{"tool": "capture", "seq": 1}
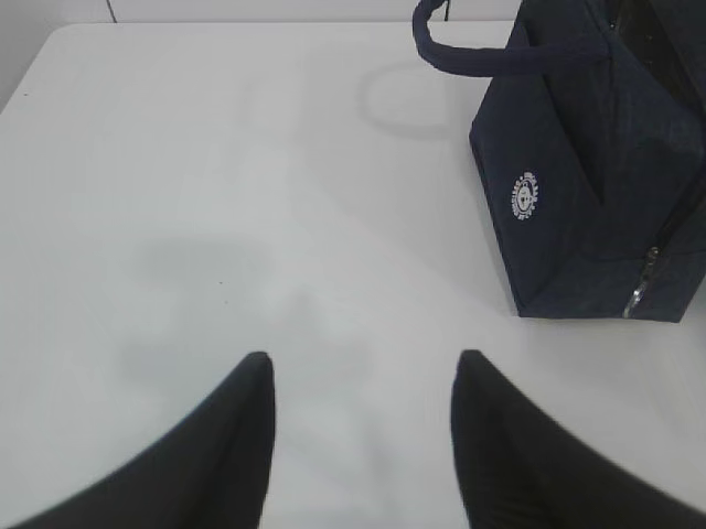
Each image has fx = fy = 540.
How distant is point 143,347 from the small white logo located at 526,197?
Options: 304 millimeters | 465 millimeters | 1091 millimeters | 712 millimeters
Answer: 304 millimeters
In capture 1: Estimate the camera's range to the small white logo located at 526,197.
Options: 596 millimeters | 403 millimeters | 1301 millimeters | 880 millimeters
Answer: 403 millimeters
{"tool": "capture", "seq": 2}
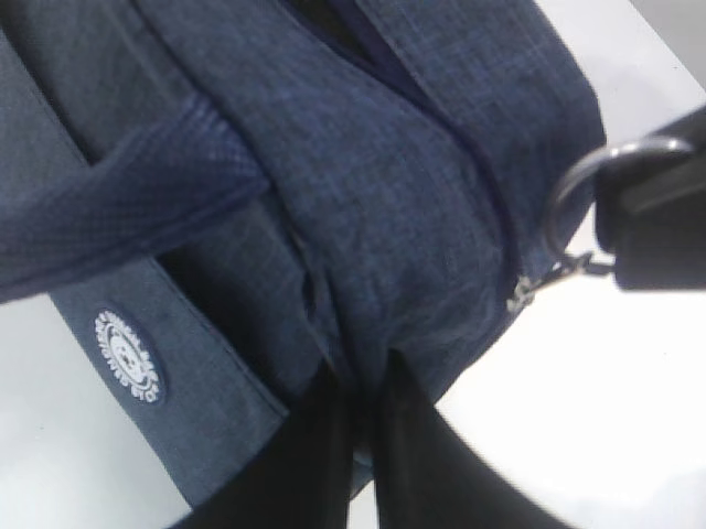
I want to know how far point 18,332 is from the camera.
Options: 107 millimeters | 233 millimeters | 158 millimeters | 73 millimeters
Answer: 233 millimeters
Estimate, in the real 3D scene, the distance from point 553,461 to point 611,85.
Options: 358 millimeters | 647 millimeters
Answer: 358 millimeters
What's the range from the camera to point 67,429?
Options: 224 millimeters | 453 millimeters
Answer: 224 millimeters
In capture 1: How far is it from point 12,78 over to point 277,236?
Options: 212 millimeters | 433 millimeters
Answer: 433 millimeters
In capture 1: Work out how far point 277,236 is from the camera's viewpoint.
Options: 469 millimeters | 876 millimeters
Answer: 469 millimeters
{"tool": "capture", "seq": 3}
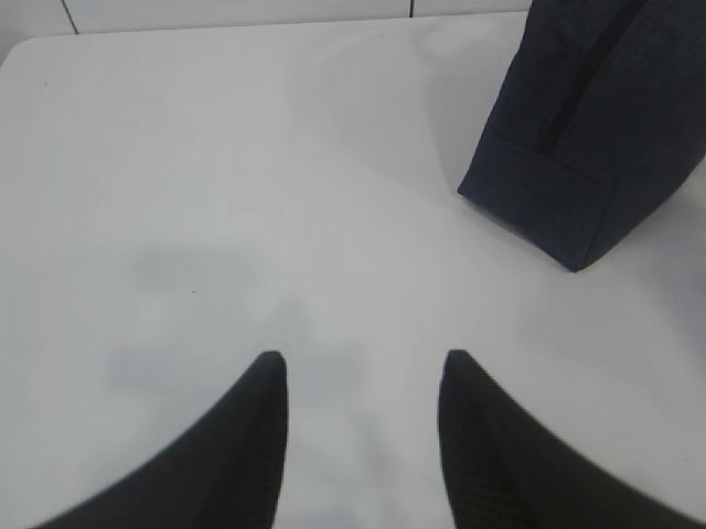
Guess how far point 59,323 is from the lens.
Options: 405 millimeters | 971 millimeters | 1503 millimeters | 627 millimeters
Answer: 405 millimeters
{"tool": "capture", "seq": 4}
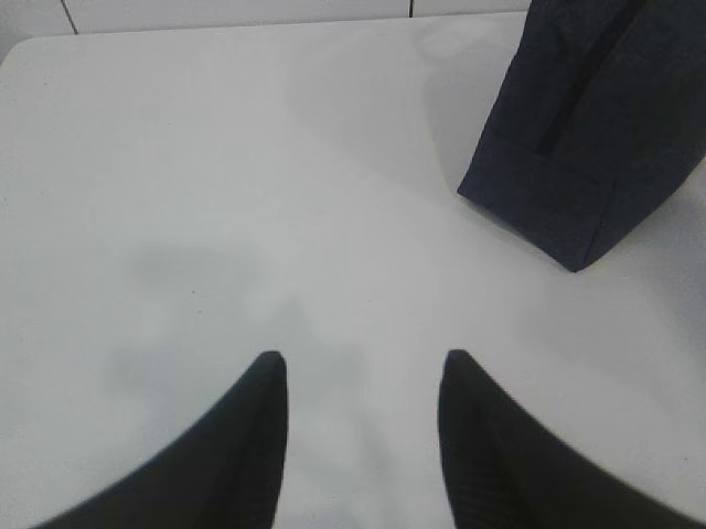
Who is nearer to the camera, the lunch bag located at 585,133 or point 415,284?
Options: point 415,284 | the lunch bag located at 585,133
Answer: the lunch bag located at 585,133
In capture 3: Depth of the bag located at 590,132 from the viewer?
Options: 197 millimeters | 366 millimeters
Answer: 366 millimeters
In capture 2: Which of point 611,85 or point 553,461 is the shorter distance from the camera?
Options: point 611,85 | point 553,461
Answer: point 553,461
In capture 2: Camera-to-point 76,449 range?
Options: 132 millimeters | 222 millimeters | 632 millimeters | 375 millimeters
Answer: 222 millimeters
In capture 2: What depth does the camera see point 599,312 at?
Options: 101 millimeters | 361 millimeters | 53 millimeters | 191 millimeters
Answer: 361 millimeters
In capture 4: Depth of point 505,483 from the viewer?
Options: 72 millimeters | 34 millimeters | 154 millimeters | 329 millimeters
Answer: 72 millimeters
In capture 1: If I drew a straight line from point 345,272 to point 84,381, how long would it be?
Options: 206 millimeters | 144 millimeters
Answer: 206 millimeters
